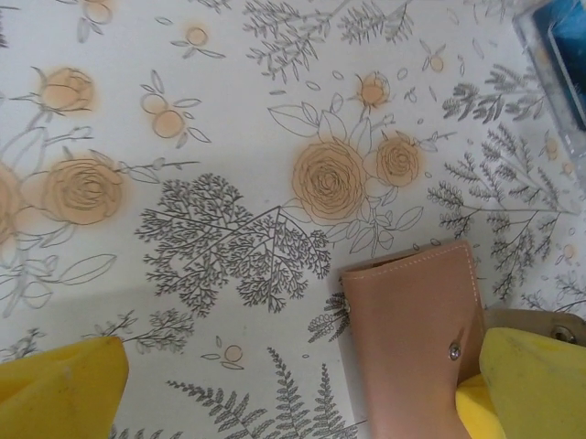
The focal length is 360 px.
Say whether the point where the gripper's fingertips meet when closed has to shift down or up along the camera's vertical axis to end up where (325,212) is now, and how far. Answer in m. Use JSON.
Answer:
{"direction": "up", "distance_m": 0.038}

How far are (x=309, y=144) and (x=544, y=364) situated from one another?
0.128m

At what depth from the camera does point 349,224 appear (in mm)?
177

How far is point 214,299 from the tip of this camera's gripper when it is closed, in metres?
0.070

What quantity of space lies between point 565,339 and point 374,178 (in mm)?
120

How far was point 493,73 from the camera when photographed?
0.217 metres

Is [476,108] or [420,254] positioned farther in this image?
[476,108]

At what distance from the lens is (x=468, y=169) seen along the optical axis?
0.205 m

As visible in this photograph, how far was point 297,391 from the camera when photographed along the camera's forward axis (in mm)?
163

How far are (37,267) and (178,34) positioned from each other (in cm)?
11.1

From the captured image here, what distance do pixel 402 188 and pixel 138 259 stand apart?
5.21 inches

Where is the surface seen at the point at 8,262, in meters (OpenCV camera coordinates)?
(-0.105, 0.015, 0.129)

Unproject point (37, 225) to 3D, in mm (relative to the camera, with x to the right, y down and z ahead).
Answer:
(-97, 2, 133)

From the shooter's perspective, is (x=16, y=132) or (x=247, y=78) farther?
(x=247, y=78)

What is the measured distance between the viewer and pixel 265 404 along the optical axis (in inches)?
6.20

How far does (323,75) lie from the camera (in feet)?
0.582

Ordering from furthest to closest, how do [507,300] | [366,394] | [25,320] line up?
1. [507,300]
2. [366,394]
3. [25,320]

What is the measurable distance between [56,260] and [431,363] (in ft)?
0.553

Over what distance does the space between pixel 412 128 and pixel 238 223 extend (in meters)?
0.109

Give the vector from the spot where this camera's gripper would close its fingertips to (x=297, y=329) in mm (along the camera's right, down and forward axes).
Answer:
(-1, 16, 71)

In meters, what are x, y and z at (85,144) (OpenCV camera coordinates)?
(-0.083, -0.030, 0.140)

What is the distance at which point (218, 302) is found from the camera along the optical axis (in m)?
0.153

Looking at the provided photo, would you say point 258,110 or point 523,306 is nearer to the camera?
point 258,110

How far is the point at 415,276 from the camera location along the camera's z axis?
0.170 m

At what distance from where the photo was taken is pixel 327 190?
0.174 meters

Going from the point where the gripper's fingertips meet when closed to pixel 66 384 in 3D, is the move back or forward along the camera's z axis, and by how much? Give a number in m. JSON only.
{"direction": "back", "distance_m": 0.021}

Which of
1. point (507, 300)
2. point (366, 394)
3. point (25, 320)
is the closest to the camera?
point (25, 320)
